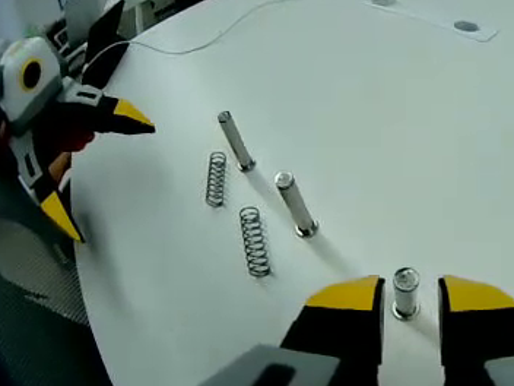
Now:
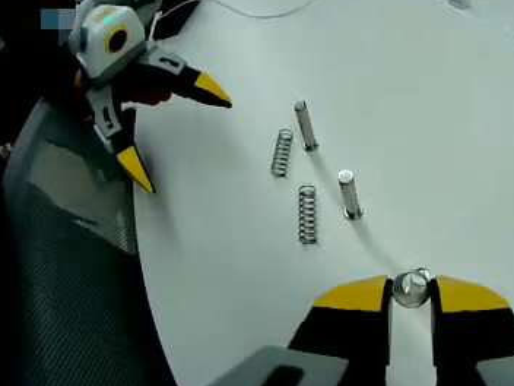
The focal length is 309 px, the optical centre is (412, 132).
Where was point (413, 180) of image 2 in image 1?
[369, 177]
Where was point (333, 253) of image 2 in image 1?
[291, 282]
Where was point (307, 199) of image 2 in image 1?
[250, 224]
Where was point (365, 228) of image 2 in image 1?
[324, 245]
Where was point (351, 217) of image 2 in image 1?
[305, 234]
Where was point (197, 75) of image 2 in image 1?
[116, 102]
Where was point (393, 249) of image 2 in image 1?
[358, 263]
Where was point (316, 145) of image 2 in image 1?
[252, 163]
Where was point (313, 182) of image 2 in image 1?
[254, 203]
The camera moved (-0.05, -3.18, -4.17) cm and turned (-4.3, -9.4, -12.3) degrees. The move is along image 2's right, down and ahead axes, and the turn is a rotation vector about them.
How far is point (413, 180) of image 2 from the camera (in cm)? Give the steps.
Same point in image 1: (369, 177)
Lens distortion: small
With the camera's turn undone = (369, 177) rotated by (4.3, 9.4, 12.3) degrees = (414, 149)
Shift in y = 149 - 180 = -31 px
Pixels from centre = 149 - 132 = 17 px
Depth = (focal length · move down - pixels from centre · move ahead) / shift = (309 · (-3.18) - 17 · (-4.17)) / (-31) = (-982.62 - (-70.89)) / (-31) = -911.73 / (-31) = 29.4 cm
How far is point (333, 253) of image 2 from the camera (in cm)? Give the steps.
Same point in image 1: (291, 282)
Lens distortion: too large to triangulate
Depth by eye ≈ 23.6 cm
